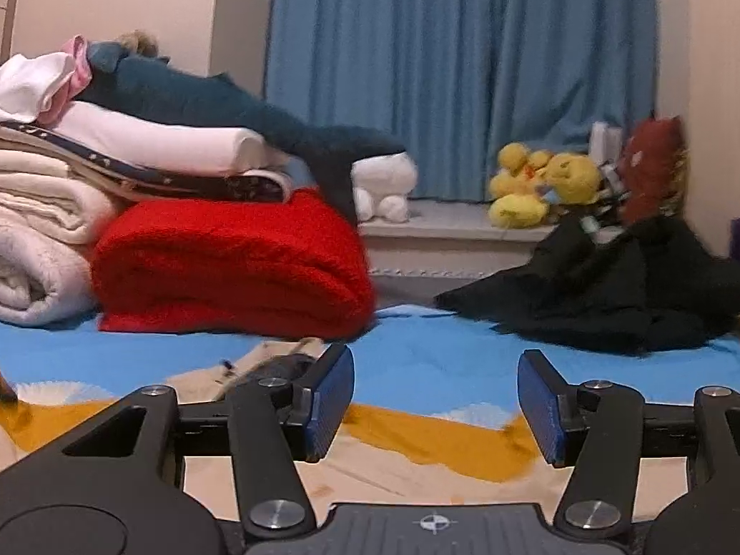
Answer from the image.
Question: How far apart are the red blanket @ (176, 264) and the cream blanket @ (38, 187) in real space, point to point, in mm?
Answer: approximately 397 millimetres

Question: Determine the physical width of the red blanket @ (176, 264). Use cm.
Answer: approximately 24.5 centimetres

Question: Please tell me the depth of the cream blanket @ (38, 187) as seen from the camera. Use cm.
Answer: approximately 90.2 centimetres

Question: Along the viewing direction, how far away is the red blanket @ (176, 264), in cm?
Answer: approximately 90.9 centimetres

